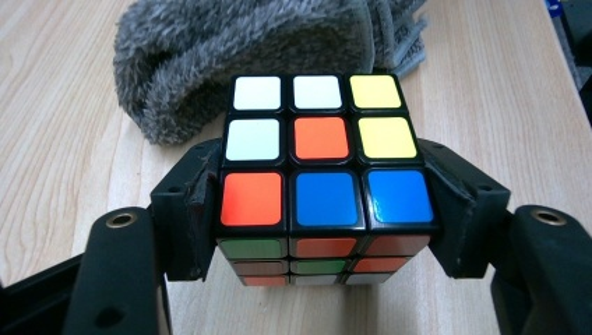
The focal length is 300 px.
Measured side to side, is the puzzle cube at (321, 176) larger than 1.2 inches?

yes

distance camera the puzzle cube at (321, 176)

0.08 metres

